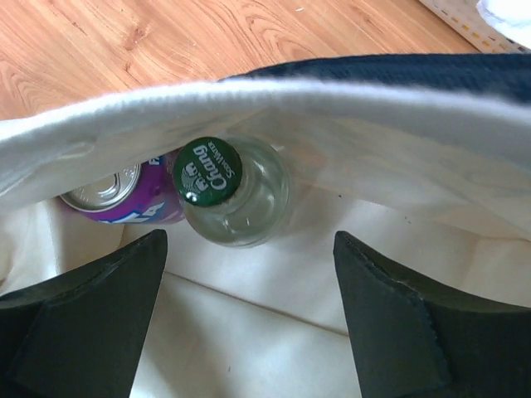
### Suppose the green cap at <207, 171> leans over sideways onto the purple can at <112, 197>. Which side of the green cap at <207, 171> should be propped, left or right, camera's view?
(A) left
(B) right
A

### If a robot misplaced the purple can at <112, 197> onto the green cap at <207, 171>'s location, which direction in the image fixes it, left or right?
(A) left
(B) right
A

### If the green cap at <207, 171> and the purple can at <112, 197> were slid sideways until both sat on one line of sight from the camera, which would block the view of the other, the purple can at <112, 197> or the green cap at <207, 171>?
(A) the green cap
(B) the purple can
A

